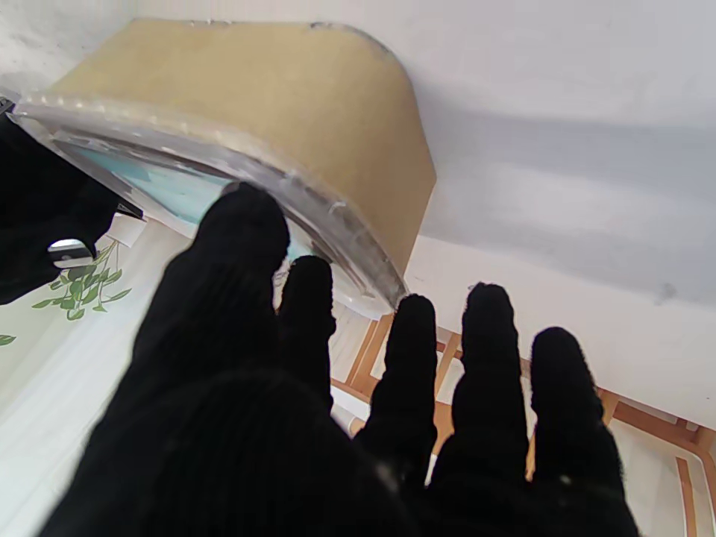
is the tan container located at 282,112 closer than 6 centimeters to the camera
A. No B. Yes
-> A. No
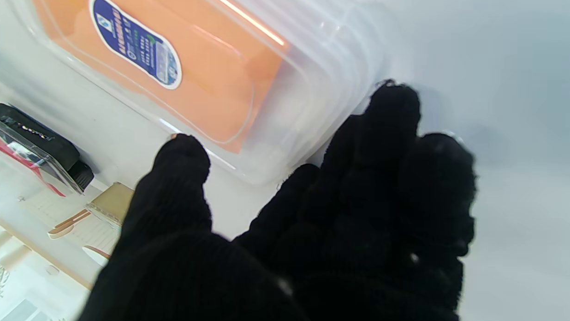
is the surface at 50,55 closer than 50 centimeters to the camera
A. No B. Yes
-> B. Yes
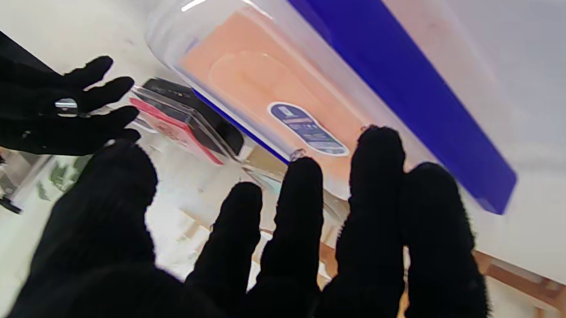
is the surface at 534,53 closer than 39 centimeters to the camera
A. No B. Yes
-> B. Yes
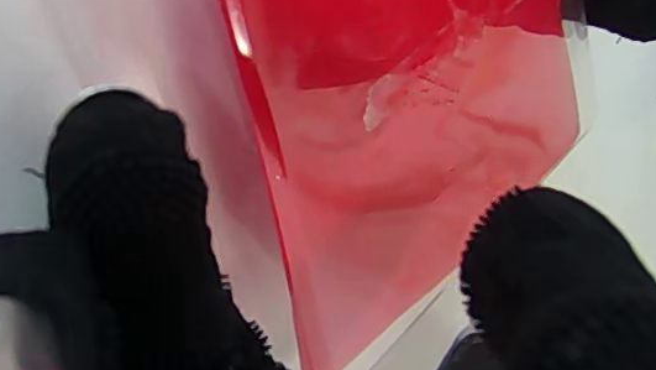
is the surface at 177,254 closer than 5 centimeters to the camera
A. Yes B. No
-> B. No
